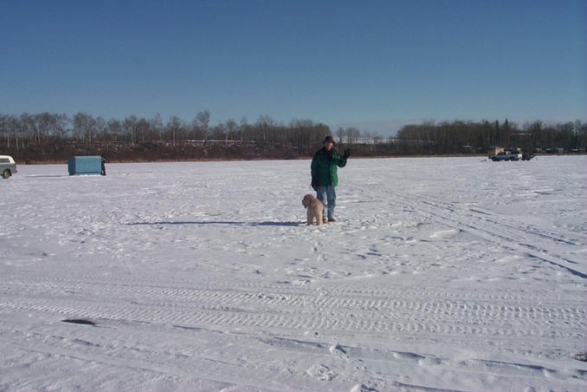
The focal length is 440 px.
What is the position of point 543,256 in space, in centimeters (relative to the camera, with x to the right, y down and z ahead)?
(370, 89, 656)

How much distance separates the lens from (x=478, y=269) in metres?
5.97

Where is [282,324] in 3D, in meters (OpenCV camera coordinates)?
(-0.10, 1.21, 4.16)

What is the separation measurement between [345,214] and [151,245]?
16.8ft

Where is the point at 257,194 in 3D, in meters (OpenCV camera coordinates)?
(-1.38, -0.05, 17.03)

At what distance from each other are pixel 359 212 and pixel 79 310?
27.0 ft

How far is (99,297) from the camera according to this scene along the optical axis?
201 inches

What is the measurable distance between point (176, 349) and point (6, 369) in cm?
124

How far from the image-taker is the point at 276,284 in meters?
5.49

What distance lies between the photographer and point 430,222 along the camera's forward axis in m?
9.89

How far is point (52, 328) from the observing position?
13.7 feet

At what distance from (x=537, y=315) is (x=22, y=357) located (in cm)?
456

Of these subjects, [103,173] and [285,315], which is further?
[103,173]

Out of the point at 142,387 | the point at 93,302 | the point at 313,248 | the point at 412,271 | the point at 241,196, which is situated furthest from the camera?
the point at 241,196

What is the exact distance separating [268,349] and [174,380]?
80cm

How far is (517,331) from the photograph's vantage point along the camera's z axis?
388 centimetres

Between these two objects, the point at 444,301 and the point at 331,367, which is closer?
the point at 331,367

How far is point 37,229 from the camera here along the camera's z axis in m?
9.83

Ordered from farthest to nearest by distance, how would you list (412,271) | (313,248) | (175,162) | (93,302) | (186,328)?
(175,162), (313,248), (412,271), (93,302), (186,328)

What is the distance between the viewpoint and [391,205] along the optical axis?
42.9 ft

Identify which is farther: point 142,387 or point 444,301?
point 444,301

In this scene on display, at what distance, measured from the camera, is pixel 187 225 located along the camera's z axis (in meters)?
10.1

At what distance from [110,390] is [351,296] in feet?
8.86
